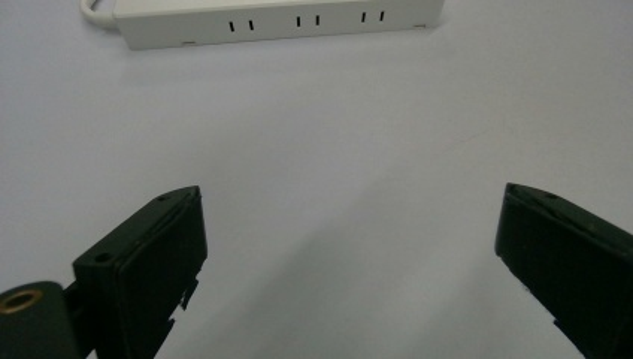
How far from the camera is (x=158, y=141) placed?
18.1cm

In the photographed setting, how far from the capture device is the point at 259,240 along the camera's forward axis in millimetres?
154

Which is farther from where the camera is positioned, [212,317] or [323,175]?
[323,175]

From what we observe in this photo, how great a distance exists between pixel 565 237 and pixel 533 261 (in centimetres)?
1.2

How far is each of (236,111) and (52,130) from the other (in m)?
0.10

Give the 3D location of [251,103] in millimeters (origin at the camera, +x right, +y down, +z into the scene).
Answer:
(-39, -46, 195)

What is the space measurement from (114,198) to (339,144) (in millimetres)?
121

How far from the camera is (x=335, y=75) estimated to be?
20.7 cm

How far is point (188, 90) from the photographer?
0.20m

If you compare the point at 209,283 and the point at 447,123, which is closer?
the point at 209,283

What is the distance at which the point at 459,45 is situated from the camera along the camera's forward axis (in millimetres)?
222

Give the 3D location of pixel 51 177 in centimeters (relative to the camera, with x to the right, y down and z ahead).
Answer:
(-14.1, -0.1, 17.0)

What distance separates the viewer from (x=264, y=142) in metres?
0.18

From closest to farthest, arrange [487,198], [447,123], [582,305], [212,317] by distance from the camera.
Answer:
[582,305]
[212,317]
[487,198]
[447,123]

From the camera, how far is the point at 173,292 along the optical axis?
7.5cm

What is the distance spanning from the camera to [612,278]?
0.06m

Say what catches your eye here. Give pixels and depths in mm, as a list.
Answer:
- power strip (276, 21): 212 mm

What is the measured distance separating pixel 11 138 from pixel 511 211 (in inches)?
9.72
